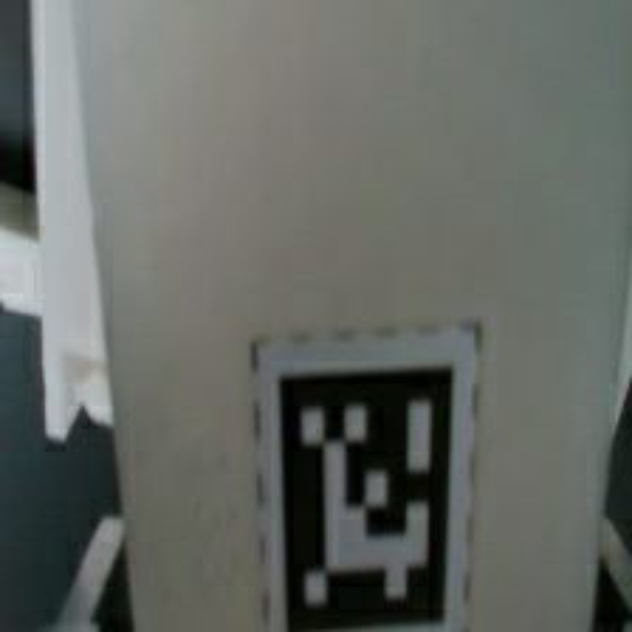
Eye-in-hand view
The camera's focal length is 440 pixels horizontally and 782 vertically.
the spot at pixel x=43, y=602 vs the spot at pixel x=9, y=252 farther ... the spot at pixel x=43, y=602
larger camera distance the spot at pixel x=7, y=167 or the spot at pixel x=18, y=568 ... the spot at pixel x=18, y=568
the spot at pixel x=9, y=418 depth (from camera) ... 9.9 inches
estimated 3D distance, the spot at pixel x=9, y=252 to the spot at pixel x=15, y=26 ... 2.4 inches
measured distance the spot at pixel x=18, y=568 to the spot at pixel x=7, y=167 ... 5.7 inches
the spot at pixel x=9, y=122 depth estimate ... 8.5 inches
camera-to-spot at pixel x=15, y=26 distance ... 8.1 inches
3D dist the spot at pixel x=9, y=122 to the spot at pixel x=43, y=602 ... 6.6 inches
